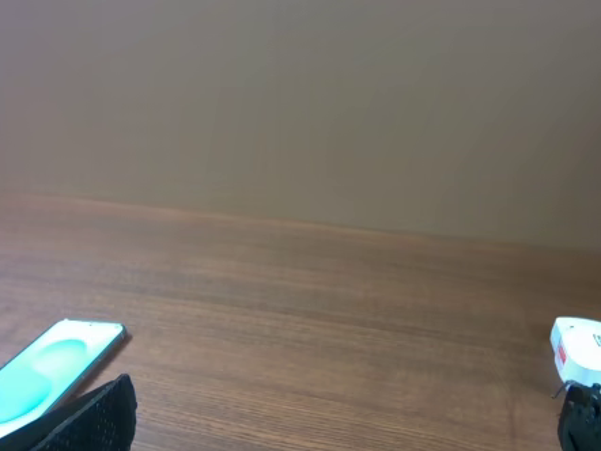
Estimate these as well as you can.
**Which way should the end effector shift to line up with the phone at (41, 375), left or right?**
left

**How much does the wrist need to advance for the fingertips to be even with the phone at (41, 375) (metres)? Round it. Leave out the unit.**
0.19

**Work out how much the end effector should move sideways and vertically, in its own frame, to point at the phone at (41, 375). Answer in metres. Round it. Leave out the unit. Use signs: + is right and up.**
[-0.24, -0.17]

